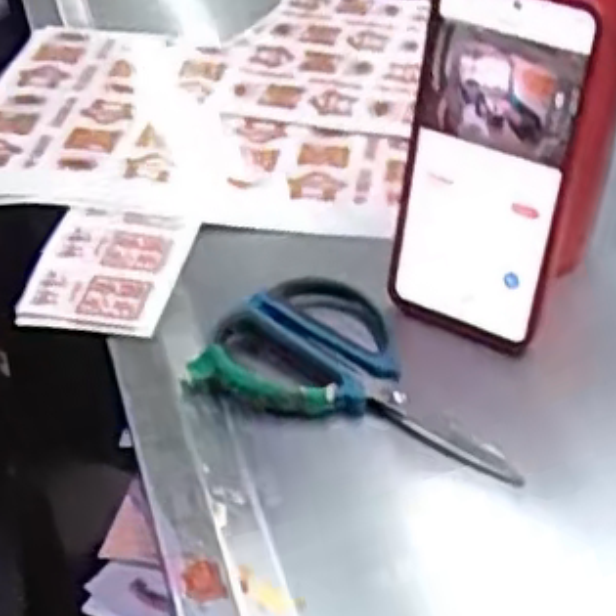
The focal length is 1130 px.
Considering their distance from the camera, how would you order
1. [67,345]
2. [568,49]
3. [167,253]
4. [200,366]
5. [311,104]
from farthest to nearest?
[67,345] > [311,104] > [167,253] > [200,366] > [568,49]

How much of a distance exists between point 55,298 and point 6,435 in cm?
66.7

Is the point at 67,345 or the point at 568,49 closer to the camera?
the point at 568,49

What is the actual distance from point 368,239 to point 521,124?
0.14m

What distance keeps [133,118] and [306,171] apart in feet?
0.40

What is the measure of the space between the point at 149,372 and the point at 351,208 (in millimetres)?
174

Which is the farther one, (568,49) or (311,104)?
(311,104)

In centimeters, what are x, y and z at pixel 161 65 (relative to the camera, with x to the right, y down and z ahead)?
(-10.0, -16.7, 79.8)

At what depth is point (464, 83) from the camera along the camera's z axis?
0.52m

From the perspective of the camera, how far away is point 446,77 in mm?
524

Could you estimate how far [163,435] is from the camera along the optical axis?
517 millimetres

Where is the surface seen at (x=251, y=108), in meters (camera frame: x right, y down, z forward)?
(-0.036, -0.130, 0.749)

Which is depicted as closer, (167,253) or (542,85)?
(542,85)

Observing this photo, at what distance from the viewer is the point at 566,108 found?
497 mm

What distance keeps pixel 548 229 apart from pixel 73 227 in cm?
26.5

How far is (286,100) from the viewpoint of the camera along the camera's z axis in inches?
29.97

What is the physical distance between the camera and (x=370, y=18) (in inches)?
34.05

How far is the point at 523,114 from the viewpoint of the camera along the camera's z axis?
50.7 centimetres

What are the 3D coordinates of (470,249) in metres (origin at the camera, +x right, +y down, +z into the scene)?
(0.079, -0.028, 0.548)

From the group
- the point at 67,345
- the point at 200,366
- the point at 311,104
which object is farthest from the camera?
the point at 67,345

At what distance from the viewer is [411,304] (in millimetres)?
580

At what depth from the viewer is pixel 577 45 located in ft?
1.59

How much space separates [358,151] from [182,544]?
32.3cm
